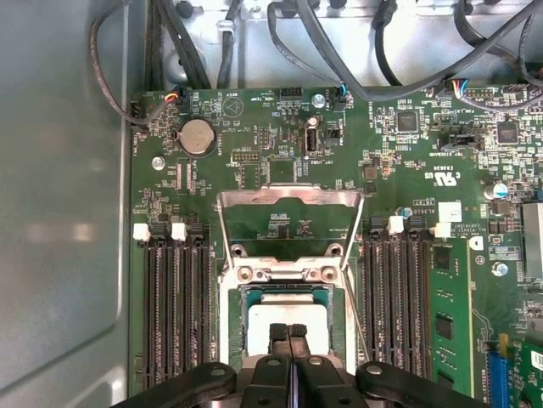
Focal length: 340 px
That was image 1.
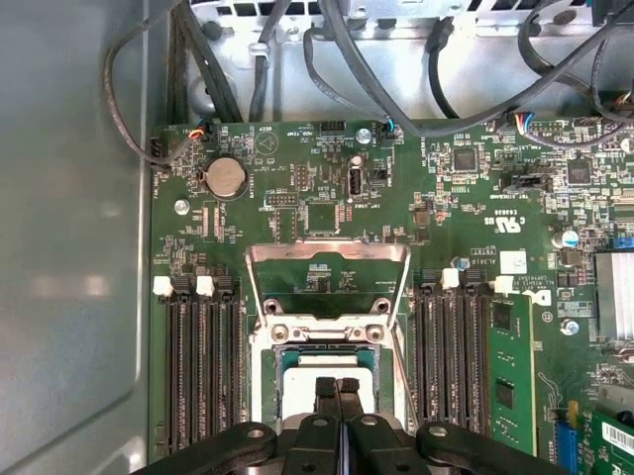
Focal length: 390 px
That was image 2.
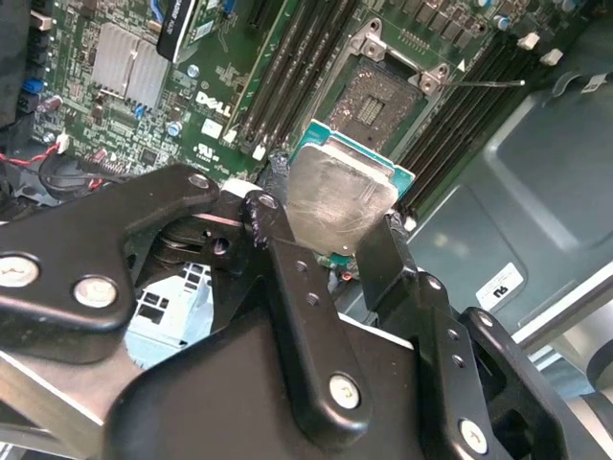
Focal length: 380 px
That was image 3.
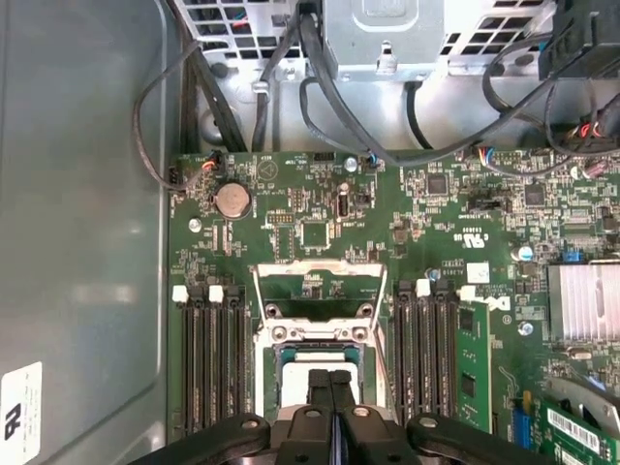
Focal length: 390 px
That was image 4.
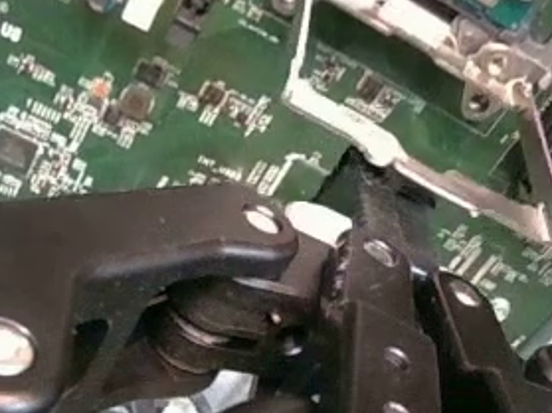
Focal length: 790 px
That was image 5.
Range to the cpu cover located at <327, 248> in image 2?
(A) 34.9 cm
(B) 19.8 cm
(B)
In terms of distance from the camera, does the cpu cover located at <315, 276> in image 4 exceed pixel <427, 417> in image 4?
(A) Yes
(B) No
(A)
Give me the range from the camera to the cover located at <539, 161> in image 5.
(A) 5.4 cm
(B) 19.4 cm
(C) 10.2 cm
(B)
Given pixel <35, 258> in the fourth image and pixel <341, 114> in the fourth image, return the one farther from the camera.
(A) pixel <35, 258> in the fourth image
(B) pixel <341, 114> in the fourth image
(B)
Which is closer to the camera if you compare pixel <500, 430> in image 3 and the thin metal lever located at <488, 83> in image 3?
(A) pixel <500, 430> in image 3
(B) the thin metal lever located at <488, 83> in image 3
(A)
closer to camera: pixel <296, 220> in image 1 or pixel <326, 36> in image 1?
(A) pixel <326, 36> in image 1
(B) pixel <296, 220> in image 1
(A)
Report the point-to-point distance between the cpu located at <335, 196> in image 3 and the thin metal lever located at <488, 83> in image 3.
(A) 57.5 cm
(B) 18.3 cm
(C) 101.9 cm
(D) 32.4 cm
(B)
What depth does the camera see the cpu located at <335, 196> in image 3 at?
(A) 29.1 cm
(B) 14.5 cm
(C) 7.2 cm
(B)
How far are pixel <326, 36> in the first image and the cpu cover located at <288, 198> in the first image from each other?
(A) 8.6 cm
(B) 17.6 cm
(A)
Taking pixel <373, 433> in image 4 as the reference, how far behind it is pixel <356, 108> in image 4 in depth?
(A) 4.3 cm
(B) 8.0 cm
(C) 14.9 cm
(C)
